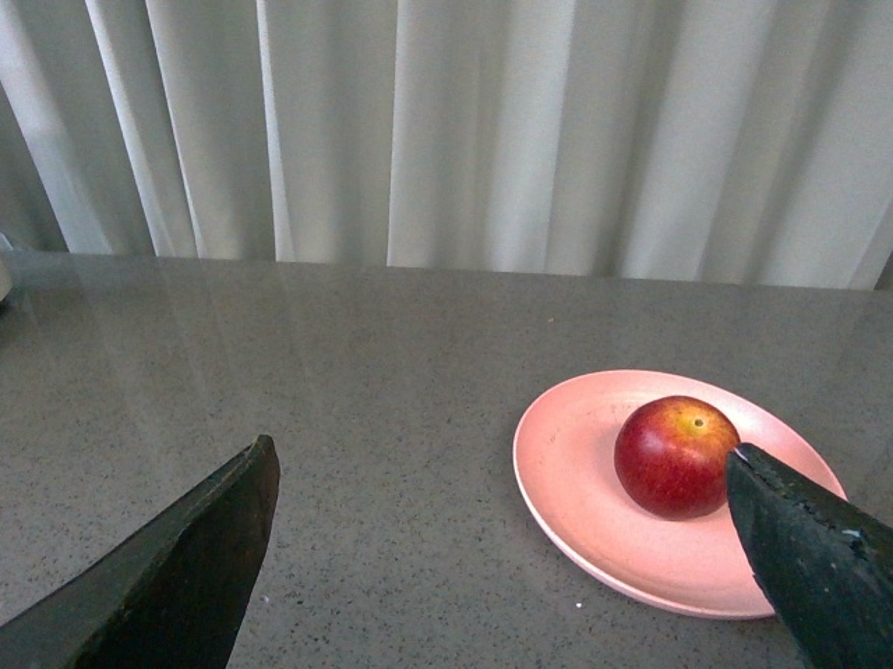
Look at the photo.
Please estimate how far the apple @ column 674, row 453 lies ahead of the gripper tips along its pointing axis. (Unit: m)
approx. 0.190 m

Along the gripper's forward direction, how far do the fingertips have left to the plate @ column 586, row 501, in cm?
approx. 20.8 cm

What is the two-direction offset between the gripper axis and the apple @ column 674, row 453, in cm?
13.6 cm to the right / 16.6 cm down

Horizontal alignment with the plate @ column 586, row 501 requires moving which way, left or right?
right

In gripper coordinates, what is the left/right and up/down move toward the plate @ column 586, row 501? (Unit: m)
0.092 m to the right / 0.225 m down

